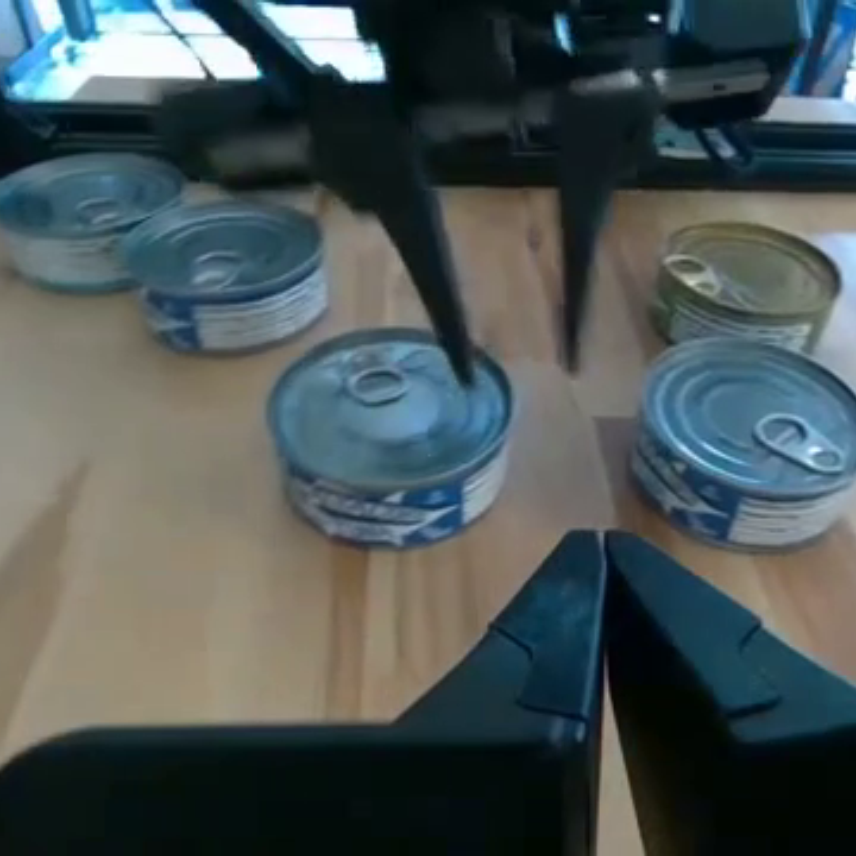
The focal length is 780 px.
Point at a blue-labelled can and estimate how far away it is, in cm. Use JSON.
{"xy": [395, 429], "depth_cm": 26.1}
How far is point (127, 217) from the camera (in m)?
0.35
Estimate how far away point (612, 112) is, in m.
0.20
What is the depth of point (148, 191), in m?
0.37
